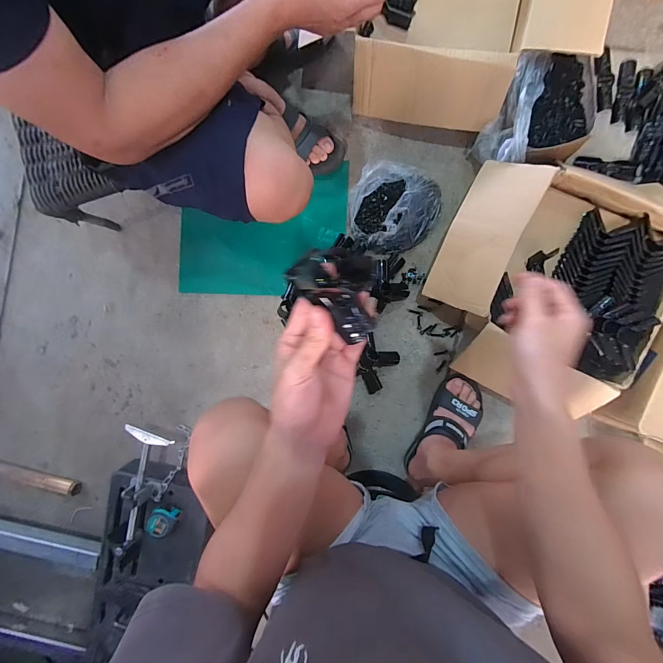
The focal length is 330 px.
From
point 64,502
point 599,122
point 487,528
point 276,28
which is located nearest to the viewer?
point 276,28

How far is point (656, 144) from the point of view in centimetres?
68.0

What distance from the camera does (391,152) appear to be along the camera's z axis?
0.77 m

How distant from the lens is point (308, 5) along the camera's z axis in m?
0.38

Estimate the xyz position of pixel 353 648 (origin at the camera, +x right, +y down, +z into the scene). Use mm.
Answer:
(18, 262, 276)

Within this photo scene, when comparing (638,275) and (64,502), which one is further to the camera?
(64,502)

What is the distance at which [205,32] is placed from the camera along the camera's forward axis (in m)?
0.37

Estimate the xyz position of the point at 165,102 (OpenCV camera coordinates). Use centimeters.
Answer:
(-18.9, -26.2, 38.1)

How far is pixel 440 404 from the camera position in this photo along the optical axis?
725 mm

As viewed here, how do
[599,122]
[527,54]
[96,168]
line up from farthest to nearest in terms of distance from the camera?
[599,122] > [527,54] > [96,168]

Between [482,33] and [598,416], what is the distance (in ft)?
2.66

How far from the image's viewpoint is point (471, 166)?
29.31 inches

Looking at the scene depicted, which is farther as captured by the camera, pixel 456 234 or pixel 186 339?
pixel 186 339

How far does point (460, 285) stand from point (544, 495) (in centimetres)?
41.4

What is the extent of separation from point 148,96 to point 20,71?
10.8cm

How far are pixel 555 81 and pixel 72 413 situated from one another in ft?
4.36

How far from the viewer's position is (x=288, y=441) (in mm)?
288

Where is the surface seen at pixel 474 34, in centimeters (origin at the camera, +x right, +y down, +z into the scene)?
(28.7, -59.7, 67.1)

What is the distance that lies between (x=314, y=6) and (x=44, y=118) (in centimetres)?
32.3

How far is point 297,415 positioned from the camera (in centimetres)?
28.0

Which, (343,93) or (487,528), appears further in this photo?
(343,93)

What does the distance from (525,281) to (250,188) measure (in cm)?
34.7

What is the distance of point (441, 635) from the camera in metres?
0.29
